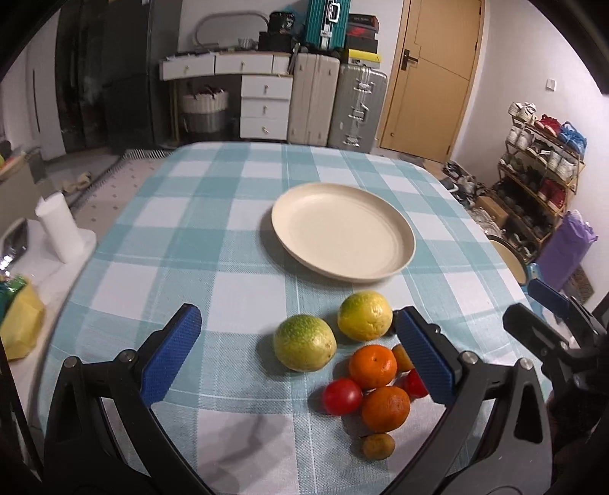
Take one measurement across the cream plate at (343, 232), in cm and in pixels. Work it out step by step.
Physical span ≈ 19.5 cm
Edge pixels: (272, 208), (413, 255)
Apparent span = √((413 - 272)² + (255 - 208)²) = 149 px
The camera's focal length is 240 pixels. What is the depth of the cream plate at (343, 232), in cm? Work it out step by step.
Depth = focal length × physical span / apparent span = 240 × 19.5 / 149 = 31.4 cm
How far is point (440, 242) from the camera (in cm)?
34.3
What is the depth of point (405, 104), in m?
1.80
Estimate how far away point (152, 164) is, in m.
1.39
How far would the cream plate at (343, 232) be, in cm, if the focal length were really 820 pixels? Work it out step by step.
Depth = focal length × physical span / apparent span = 820 × 19.5 / 149 = 107.3 cm
